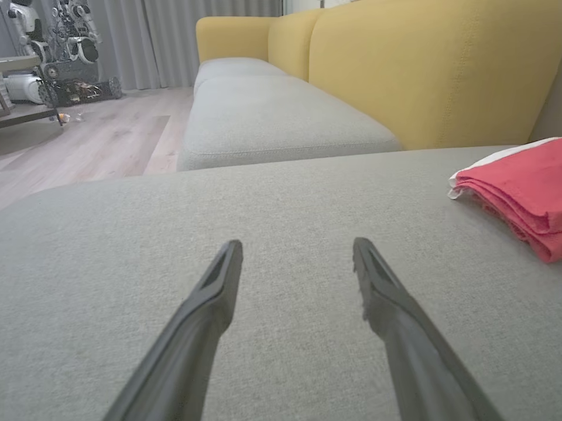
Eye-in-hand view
The spot at pixel [48, 158] sits deeper in the scene than the spot at pixel [407, 390], by 149.6 centimeters.
Of the mustard-yellow padded backrest @ [436, 71] and the spot at pixel [145, 406], nearest the camera position is the spot at pixel [145, 406].
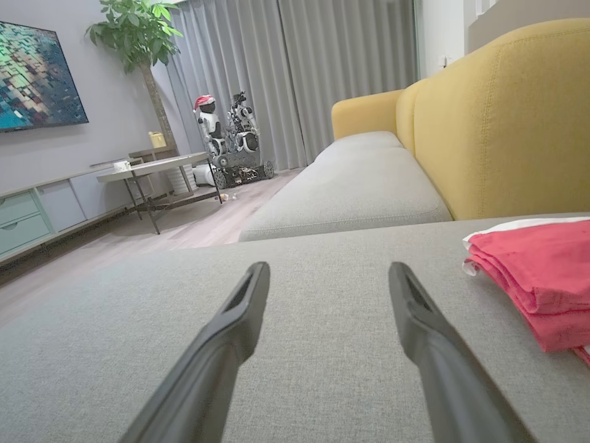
Of the spot at pixel [62, 37] and the low cabinet @ [5, 227], nearest the camera position is the low cabinet @ [5, 227].
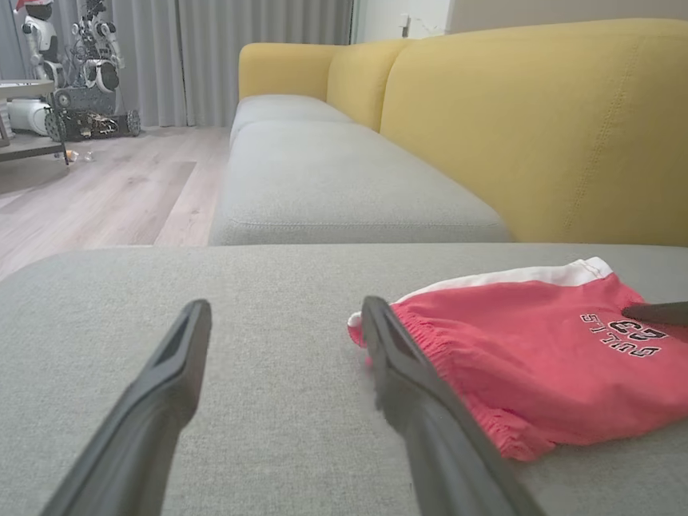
Of the yellow sofa backrest @ [571, 116] and the garment @ [539, 355], nearest the camera position is the garment.
